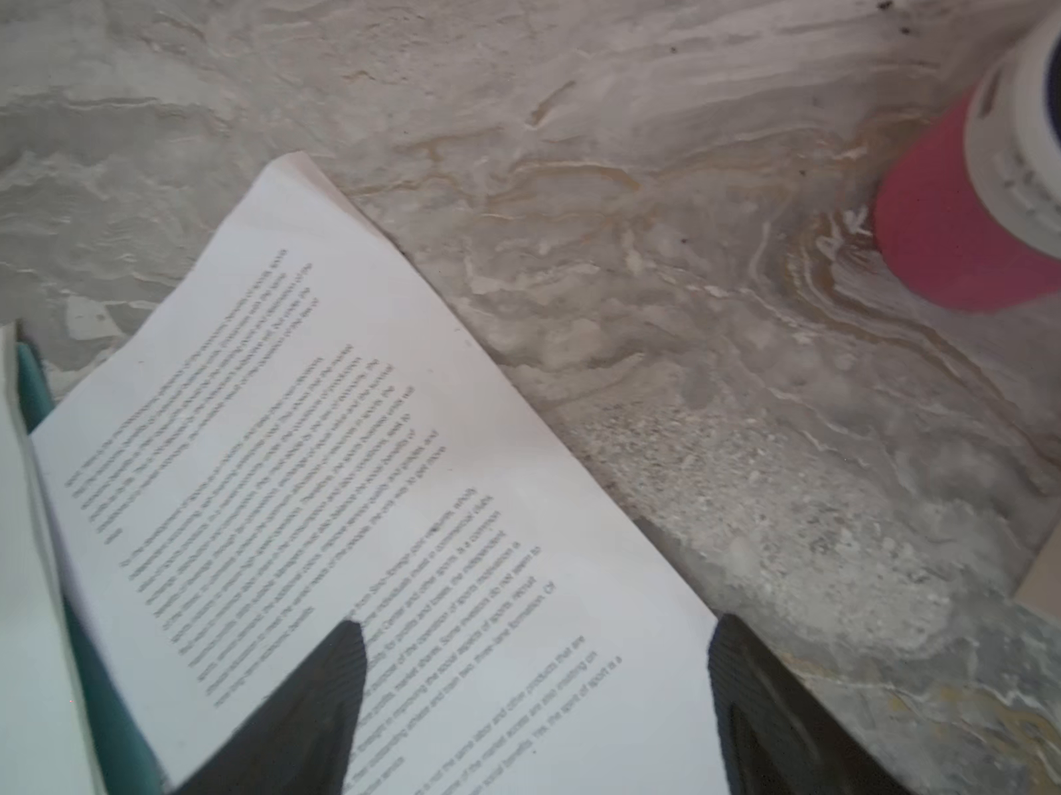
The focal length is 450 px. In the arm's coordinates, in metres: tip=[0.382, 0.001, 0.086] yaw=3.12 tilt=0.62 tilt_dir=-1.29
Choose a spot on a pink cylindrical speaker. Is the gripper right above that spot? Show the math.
Pink cylindrical speaker: at (1043, 192)
Going straight down, the gripper lands at: (563, 561)
Error right in the image ≈ 0.117 m
Error up in the image ≈ 0.093 m
Image right, in the arm's axes = (cos(yaw), sin(yaw)) = (cos(3.12), sin(3.12)) = (-1.000, 0.022)
Image up, in the arm's axes = (-sin(yaw), cos(yaw)) = (-0.022, -1.000)
Move = error right × image right + error up × image up = 0.117 × (-1.000, 0.022) + 0.093 × (-0.022, -1.000) = (-0.119, -0.090) m
Goal = tip + move = (0.382, 0.001) + (-0.119, -0.090) = (0.263, -0.089) m
Distance to move = √((-0.119)² + (-0.090)²) = 0.149 m
Lined up (within 0.02 m)? 0.149 ≥ 0.02, so no
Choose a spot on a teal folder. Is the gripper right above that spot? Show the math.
Teal folder: at (127, 761)
Going straight down, the gripper lands at: (563, 561)
Error right in the image ≈ -0.187 m
Error up in the image ≈ -0.085 m
Image right, in the arm's axes = (cos(yaw), sin(yaw)) = (cos(3.12), sin(3.12)) = (-1.000, 0.022)
Image up, in the arm's axes = (-sin(yaw), cos(yaw)) = (-0.022, -1.000)
Move = error right × image right + error up × image up = -0.187 × (-1.000, 0.022) + (-0.085) × (-0.022, -1.000) = (0.189, 0.081) m
Goal = tip + move = (0.382, 0.001) + (0.189, 0.081) = (0.571, 0.082) m
Distance to move = √(0.189² + 0.081²) = 0.206 m
Lined up (within 0.02 m)? 0.206 ≥ 0.02, so no
